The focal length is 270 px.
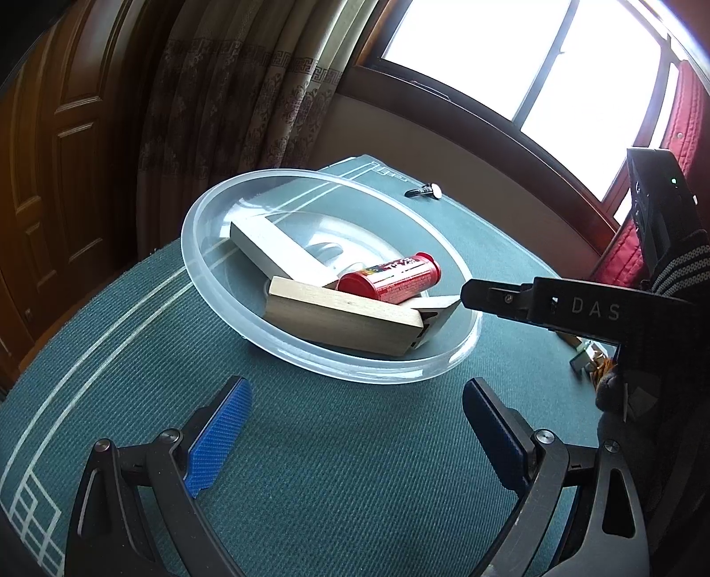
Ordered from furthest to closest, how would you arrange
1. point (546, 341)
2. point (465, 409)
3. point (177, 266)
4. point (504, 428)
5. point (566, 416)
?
1. point (546, 341)
2. point (566, 416)
3. point (177, 266)
4. point (465, 409)
5. point (504, 428)

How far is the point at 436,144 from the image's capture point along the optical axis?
2.226 feet

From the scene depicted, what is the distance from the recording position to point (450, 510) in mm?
106

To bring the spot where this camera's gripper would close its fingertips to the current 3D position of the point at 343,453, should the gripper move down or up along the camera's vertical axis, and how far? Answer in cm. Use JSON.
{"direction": "down", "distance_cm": 3.8}

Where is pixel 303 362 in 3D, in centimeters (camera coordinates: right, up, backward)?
(-2.1, -2.5, -10.6)

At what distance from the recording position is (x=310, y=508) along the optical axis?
0.09 metres

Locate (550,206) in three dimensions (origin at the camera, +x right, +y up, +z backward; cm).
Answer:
(61.8, 29.6, -66.2)

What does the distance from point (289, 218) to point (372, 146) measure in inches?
24.96

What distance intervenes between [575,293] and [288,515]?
0.14 metres

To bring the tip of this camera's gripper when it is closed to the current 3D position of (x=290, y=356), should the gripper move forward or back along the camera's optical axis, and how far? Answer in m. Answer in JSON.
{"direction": "back", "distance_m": 0.025}

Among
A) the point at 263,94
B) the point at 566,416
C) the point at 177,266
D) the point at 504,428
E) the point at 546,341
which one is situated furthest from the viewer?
the point at 263,94

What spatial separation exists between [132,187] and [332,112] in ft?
2.47

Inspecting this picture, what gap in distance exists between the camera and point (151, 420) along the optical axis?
0.09 meters

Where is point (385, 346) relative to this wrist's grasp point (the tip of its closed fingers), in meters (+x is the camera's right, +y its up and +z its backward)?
(0.019, 0.007, -0.030)

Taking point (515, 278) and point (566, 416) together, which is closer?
point (566, 416)

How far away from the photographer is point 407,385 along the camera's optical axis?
6.21 inches

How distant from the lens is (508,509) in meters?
0.11

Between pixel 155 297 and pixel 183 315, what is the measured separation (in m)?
0.02

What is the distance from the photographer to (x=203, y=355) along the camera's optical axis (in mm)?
121

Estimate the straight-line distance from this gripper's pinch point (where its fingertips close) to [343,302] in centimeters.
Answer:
3.7

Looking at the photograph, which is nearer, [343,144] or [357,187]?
[357,187]

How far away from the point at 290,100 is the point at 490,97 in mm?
621

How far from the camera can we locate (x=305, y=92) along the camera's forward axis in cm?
59.2

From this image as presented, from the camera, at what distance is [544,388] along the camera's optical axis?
0.678 ft

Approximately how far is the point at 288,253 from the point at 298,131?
704mm

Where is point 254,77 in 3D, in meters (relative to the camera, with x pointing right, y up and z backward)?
(-0.283, 0.624, -0.537)
